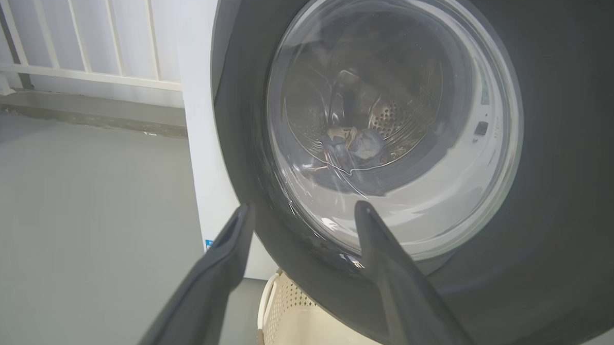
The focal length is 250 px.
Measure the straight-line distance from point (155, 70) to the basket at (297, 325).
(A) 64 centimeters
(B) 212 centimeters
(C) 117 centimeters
(C) 117 centimeters
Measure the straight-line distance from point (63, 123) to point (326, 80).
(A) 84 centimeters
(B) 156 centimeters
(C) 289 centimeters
(B) 156 centimeters
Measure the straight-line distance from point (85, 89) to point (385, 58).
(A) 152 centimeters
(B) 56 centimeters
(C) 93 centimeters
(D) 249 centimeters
(A) 152 centimeters
